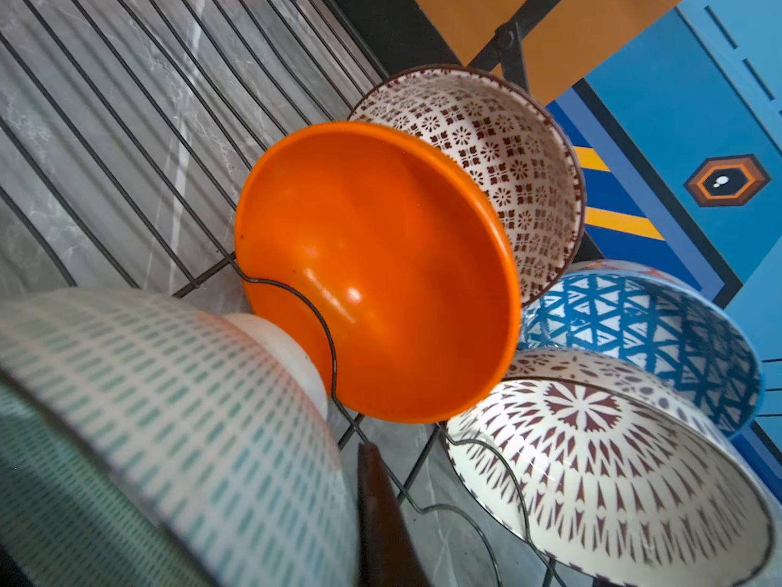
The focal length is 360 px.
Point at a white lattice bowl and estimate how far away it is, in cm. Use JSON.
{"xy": [455, 106], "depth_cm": 15.1}
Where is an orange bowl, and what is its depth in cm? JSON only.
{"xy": [363, 222], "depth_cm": 14.0}
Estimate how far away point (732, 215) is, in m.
0.30
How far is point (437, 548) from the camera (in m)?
0.18
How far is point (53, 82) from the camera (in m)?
0.17
